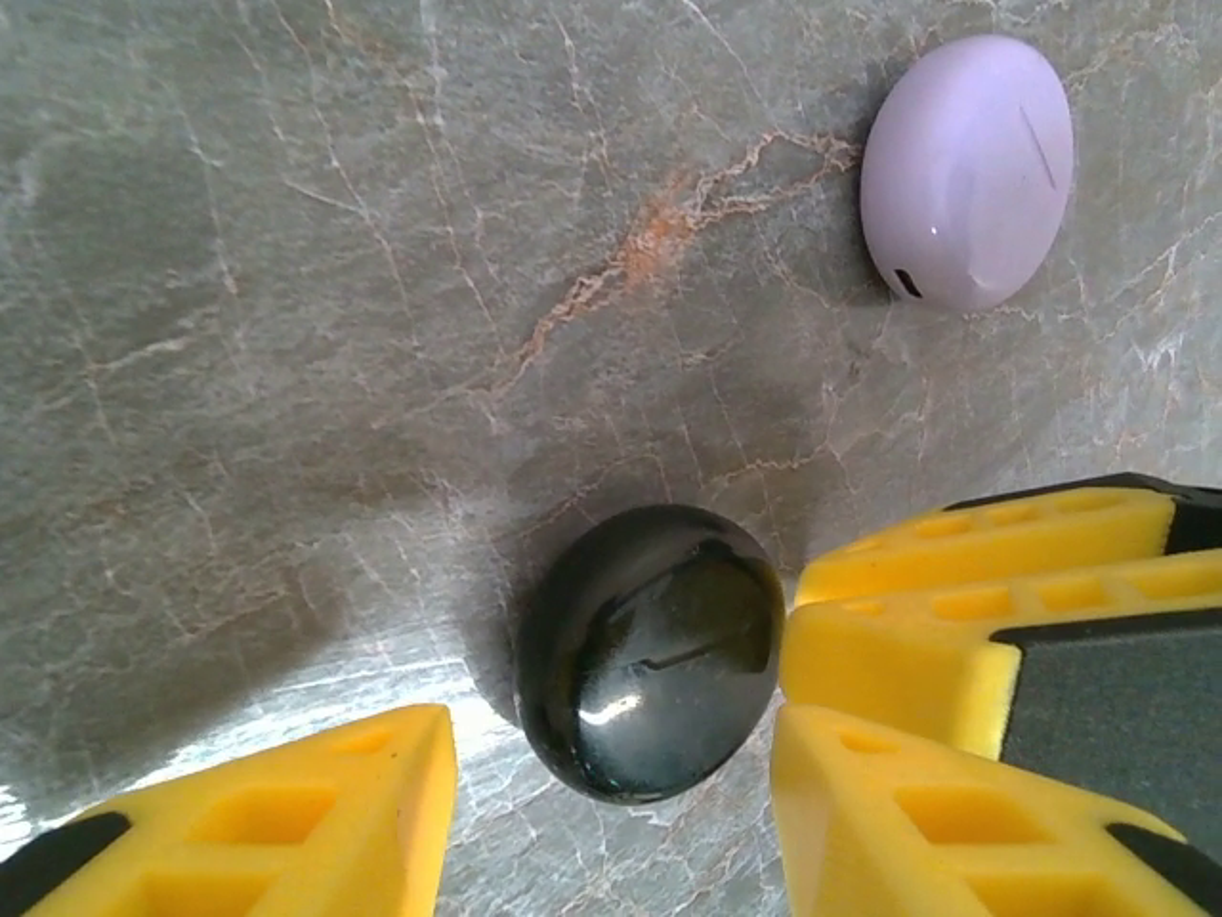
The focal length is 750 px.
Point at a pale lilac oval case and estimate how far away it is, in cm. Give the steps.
Location: (969, 148)
Edges: (937, 304), (997, 37)
Apparent size = √((997 - 937)² + (304 - 37)²) = 274 px
Physical size ≈ 4.6 cm
Distance from the camera = focal length × physical size / apparent size = 750 × 4.6 / 274 = 12.6 cm
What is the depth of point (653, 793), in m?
0.117
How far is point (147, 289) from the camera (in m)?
0.083
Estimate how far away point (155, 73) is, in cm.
7.9
